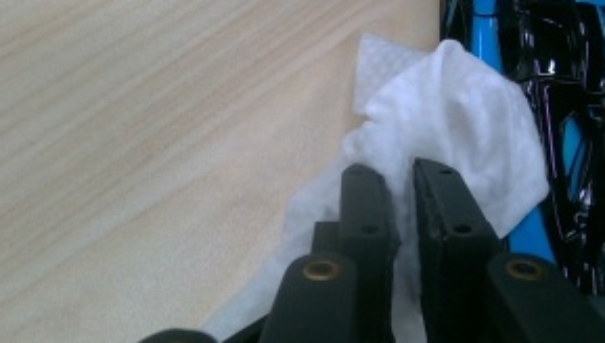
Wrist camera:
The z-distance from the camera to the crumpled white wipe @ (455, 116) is 93 millimeters.
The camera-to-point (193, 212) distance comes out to 124 millimeters.
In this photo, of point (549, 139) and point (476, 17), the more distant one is point (476, 17).
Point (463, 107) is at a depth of 92 millimeters.
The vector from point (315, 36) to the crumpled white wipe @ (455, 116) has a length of 66 millimeters.
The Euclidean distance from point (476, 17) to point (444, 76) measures 39 millimeters.
